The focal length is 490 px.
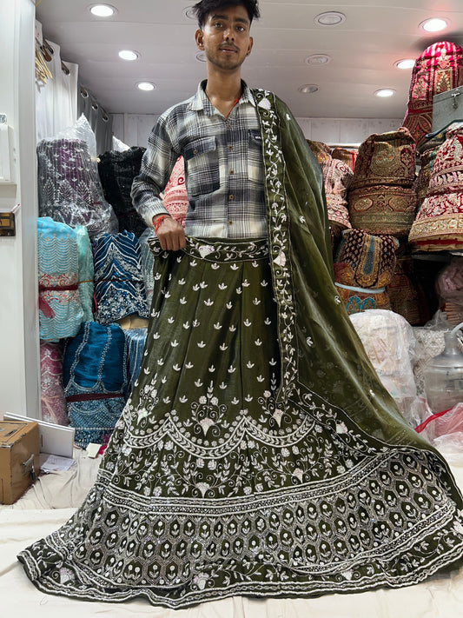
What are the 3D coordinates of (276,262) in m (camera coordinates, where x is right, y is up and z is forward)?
(0.12, 0.13, 1.33)

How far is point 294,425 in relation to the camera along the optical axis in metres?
1.32

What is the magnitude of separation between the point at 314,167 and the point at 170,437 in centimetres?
90

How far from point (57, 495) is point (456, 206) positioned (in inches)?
85.5

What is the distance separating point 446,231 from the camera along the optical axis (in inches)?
91.8

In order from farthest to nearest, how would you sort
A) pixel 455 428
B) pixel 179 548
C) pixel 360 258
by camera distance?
pixel 360 258, pixel 455 428, pixel 179 548

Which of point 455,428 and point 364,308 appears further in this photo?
point 364,308

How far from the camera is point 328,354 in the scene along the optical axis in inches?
52.4

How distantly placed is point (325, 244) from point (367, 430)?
0.55 metres

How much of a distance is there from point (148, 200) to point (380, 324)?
1501mm

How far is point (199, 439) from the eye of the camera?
4.17ft

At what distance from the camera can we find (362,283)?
2.72 metres

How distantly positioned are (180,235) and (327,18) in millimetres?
2224

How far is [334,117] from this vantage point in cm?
467

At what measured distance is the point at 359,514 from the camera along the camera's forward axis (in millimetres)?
1246

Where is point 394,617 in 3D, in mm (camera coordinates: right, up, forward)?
(359, -679, 1073)

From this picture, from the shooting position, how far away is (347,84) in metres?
3.86

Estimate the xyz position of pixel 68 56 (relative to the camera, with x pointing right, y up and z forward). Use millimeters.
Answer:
(-1123, 1739, 3355)

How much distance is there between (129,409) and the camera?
4.43 ft

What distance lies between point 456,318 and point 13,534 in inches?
94.8

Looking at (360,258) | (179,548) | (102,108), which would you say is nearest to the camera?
(179,548)

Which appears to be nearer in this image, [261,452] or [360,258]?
[261,452]

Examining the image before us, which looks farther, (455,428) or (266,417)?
(455,428)
